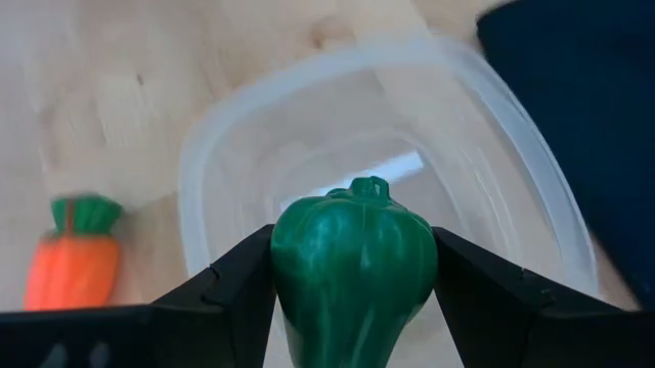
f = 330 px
[request] Of pixel column 292, row 43 and pixel column 561, row 262, which is a longer way from the camera?
[reply] pixel column 292, row 43
[request] How far away does pixel column 110, row 64 sit from the point where this was shot, in centimeters? Just the number.
[reply] 24.4
[request] Depth of pixel column 85, row 253 from the viewer, in centimeters? Just the number.
[reply] 17.3
[request] Could you check if pixel column 142, row 277 is closer to the camera than 49 cm? Return a boolean.
[reply] true
[request] What's the length of the vector from pixel column 110, row 64 to pixel column 533, row 48, in centimeters? Just the number.
[reply] 28.9
[request] Give an estimate of the distance between pixel column 142, row 277 and pixel column 292, row 43. Answer in centimeters. Just the number.
[reply] 18.1
